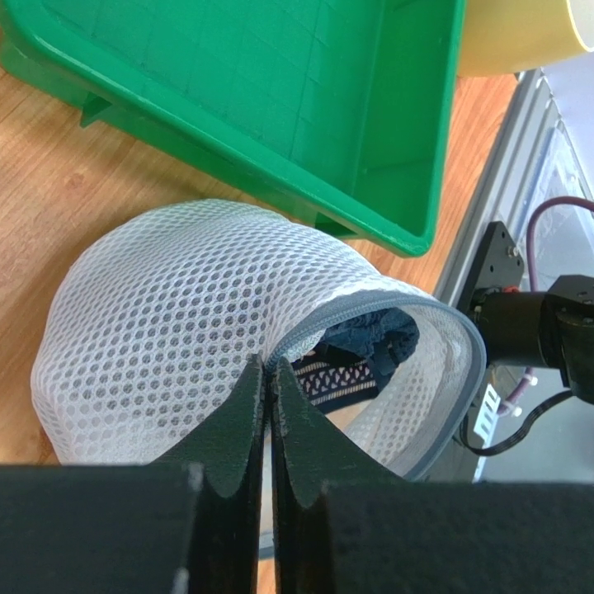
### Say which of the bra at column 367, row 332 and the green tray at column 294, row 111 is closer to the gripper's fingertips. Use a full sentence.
Relative to the fingertips, the closer of the bra at column 367, row 332 and the green tray at column 294, row 111 is the bra.

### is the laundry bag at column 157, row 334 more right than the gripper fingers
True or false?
False.

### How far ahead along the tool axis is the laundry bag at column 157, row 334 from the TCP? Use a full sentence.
Along the tool axis, the laundry bag at column 157, row 334 sits beyond the tool tip by 2.2 cm.

